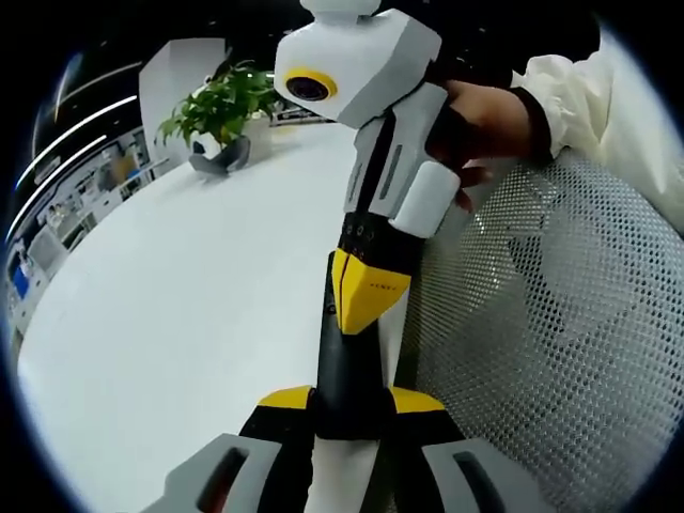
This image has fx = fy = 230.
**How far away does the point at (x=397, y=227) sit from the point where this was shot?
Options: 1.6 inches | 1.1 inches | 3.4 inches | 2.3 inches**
3.4 inches

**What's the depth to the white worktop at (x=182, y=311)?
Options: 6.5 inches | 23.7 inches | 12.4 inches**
6.5 inches

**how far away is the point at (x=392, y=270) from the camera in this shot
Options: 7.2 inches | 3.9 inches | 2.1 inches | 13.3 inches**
3.9 inches

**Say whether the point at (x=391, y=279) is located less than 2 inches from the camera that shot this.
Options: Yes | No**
No

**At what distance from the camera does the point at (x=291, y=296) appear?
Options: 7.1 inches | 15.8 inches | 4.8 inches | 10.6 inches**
7.1 inches

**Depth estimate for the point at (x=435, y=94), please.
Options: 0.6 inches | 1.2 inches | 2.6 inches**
2.6 inches

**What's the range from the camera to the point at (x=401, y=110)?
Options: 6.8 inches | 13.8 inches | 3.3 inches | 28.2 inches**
3.3 inches

